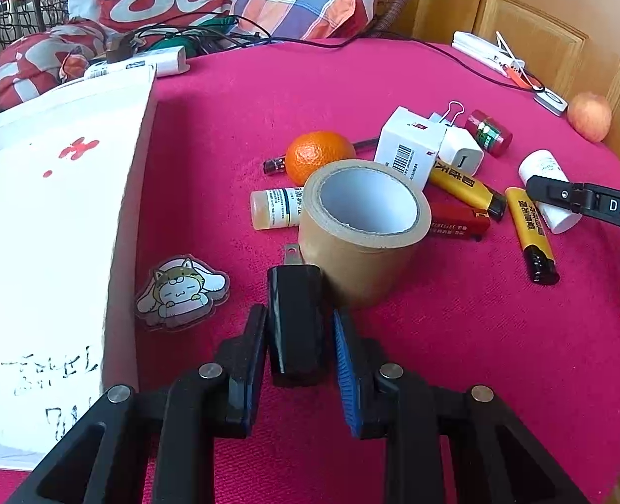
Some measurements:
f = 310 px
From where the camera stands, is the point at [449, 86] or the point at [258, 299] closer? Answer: point at [258, 299]
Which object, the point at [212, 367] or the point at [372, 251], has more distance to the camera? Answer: point at [372, 251]
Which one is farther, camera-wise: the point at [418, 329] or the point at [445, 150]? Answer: point at [445, 150]
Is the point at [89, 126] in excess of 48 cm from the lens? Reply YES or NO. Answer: NO
